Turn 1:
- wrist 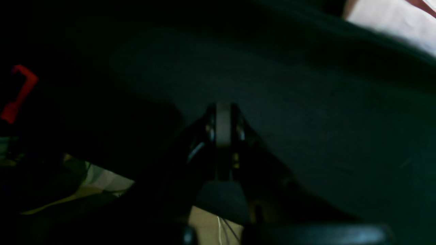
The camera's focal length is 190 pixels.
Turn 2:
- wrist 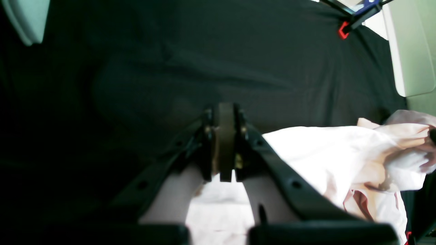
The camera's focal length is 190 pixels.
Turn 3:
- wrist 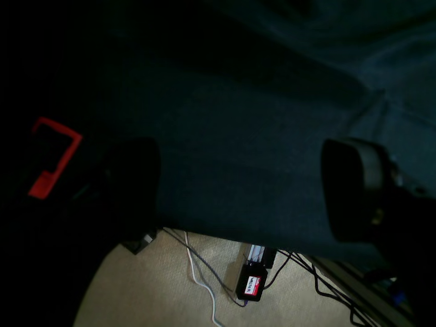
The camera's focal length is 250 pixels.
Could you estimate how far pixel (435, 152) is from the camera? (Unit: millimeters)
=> Approximately 257 mm
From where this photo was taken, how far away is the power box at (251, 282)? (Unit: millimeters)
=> Approximately 920 mm
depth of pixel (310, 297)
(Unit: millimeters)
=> Approximately 1019 mm
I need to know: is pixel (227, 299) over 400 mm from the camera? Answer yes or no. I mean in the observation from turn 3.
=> Yes
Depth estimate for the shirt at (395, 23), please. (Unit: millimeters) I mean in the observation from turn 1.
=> Approximately 139 mm
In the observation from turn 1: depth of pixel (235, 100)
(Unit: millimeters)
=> Approximately 155 mm
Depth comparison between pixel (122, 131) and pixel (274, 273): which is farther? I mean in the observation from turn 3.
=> Pixel (274, 273)
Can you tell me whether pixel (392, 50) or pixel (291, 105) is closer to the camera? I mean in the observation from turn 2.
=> Pixel (291, 105)
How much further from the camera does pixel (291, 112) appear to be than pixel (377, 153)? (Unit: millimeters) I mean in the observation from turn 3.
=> Approximately 158 mm
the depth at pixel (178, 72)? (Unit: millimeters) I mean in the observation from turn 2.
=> Approximately 281 mm
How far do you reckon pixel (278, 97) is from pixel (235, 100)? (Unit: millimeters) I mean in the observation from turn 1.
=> Approximately 35 mm
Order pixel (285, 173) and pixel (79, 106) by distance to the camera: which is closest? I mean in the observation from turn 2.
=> Pixel (285, 173)
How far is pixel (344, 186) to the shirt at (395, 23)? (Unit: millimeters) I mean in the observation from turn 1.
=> Approximately 131 mm
